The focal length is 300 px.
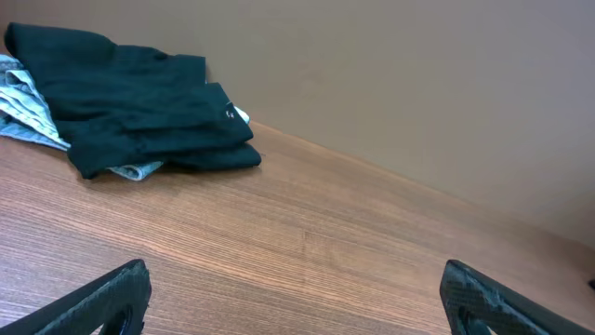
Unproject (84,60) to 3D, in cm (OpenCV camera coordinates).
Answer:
(-29.1, -14.6, 40.6)

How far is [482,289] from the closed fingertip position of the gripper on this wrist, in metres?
0.05

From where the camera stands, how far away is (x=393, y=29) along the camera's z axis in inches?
20.10

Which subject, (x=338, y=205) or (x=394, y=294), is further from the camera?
(x=338, y=205)

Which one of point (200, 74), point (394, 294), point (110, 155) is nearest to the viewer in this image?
point (110, 155)

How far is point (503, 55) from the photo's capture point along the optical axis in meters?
0.53

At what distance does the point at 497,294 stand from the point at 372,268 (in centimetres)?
32.6

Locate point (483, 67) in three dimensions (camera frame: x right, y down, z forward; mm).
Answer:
(334, -181, 539)

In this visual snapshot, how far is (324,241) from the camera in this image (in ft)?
1.27

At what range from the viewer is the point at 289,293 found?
11.77 inches

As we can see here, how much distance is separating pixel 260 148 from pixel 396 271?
0.948 feet

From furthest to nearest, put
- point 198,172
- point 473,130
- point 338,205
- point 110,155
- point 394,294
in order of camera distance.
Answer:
point 473,130 > point 338,205 > point 198,172 > point 394,294 > point 110,155

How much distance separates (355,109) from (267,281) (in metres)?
0.40

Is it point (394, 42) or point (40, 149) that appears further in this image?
point (394, 42)

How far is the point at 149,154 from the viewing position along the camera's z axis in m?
0.33

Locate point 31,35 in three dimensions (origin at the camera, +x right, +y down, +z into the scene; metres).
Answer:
(-0.332, -0.164, 0.372)

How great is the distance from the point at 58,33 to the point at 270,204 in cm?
36.1

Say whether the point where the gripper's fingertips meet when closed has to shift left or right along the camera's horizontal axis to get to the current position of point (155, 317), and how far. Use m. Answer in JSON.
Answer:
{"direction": "left", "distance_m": 0.110}

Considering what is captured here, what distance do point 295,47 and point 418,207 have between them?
0.37 m

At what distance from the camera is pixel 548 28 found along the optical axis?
1.647 ft

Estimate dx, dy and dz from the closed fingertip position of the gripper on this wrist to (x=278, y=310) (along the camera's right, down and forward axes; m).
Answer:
(-0.018, 0.098, 0.183)

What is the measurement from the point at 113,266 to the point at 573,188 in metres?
0.88

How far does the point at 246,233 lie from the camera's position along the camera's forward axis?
13.57 inches

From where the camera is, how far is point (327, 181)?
51.9 centimetres

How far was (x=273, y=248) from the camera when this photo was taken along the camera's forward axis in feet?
1.12

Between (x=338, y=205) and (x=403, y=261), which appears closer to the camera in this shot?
(x=403, y=261)

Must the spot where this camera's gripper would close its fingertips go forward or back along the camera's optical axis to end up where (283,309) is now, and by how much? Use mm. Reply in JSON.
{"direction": "forward", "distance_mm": 186}
